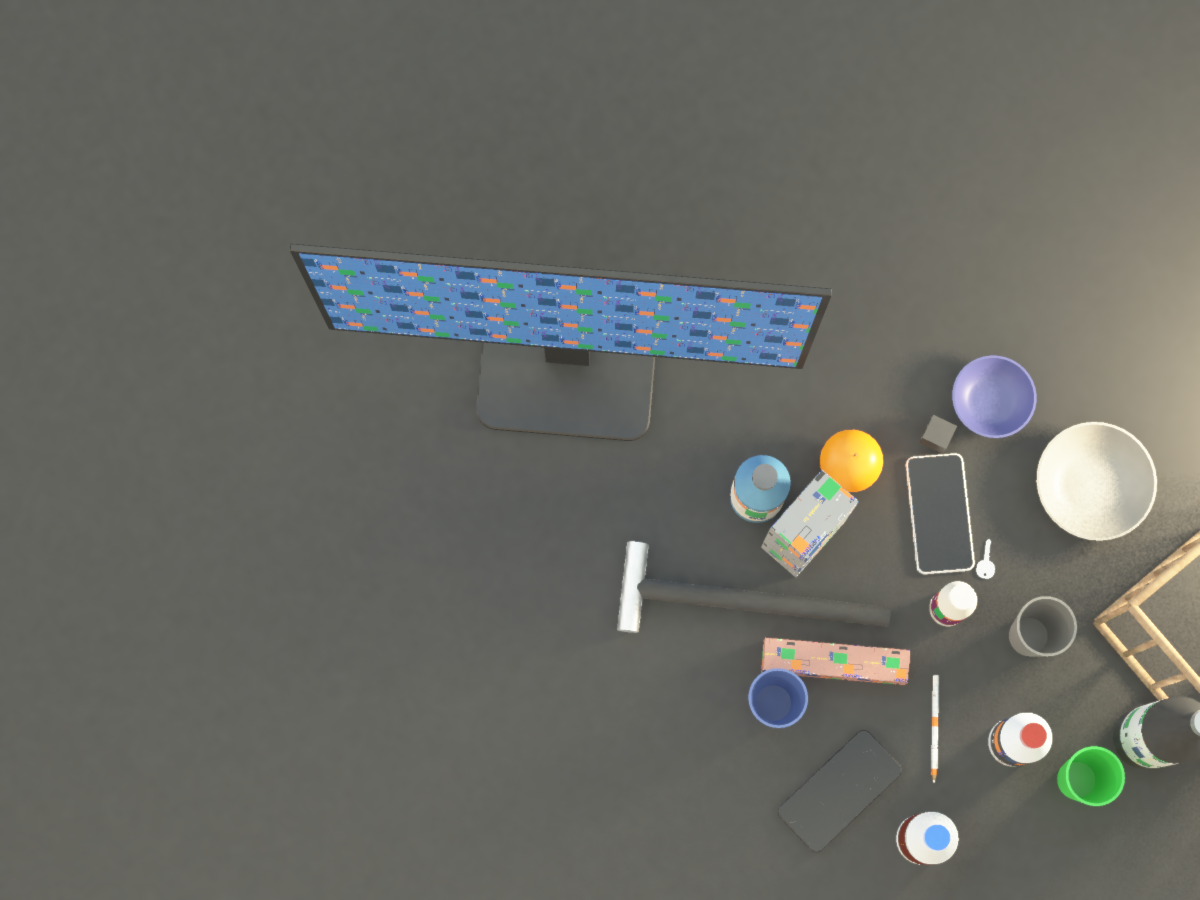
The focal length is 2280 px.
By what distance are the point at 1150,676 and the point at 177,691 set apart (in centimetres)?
120.4

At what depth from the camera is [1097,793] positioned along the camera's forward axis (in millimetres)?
2760

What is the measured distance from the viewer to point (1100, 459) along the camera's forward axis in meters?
2.866

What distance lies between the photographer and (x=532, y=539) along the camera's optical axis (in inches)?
112.28

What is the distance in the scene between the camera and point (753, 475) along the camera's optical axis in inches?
107.00

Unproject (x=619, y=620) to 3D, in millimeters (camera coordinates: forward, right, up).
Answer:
(2813, 24, -211)

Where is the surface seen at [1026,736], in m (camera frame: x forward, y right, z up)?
(2.663, 0.498, -0.335)

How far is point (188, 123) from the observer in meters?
2.952

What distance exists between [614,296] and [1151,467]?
77.7cm

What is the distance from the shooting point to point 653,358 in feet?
9.463

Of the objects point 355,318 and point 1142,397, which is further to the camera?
point 1142,397

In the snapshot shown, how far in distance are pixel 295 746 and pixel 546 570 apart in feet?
1.239

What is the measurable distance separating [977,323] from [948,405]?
0.114 metres

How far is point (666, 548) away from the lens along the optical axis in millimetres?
2850

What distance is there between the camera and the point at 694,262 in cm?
291.7

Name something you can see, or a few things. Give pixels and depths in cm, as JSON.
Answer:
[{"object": "phone", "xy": [939, 514], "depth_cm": 284.9}, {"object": "bottle", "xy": [953, 604], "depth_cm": 271.6}]

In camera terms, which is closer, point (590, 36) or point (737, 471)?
point (737, 471)
